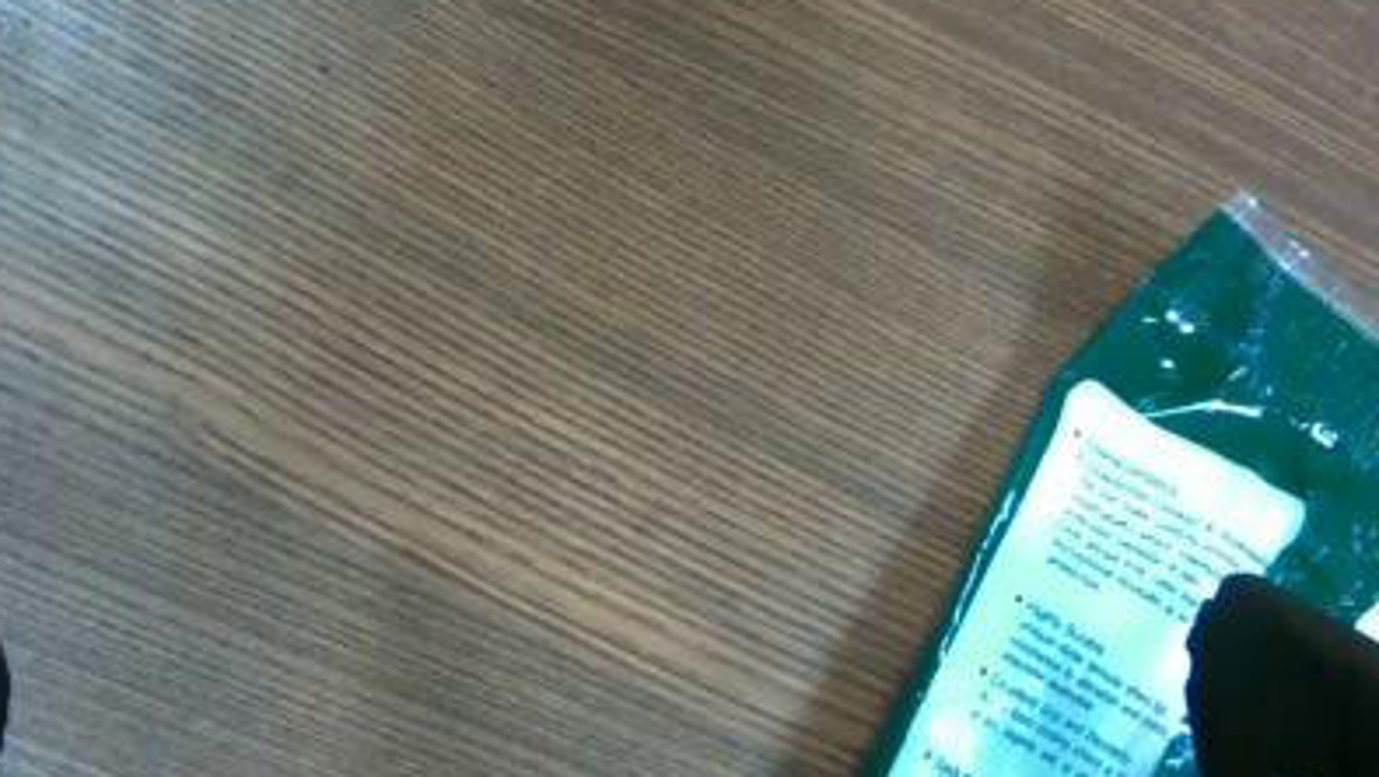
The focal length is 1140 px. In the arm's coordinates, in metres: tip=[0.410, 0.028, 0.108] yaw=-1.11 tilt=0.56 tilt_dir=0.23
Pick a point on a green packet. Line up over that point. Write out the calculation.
Green packet: pixel (1261, 439)
Where the gripper would land: (498, 478)
Offset right in the picture ~ 0.152 m
Offset up in the picture ~ 0.008 m
Picture right, in the arm's axes = (cos(yaw), sin(yaw)) = (cos(-1.11), sin(-1.11)) = (0.445, -0.896)
Picture up, in the arm's axes = (-sin(yaw), cos(yaw)) = (0.896, 0.445)
Move = offset right * picture right + offset up * picture up = 0.152 * (0.445, -0.896) + 0.008 * (0.896, 0.445) = (0.075, -0.133) m
Goal = tip + move = (0.410, 0.028) + (0.075, -0.133) = (0.485, -0.105) m
Distance to move = sqrt(0.075**2 + (-0.133)**2) = 0.153 m
Lined up to begin with (within 0.02 m)? 0.153 >= 0.02, so no
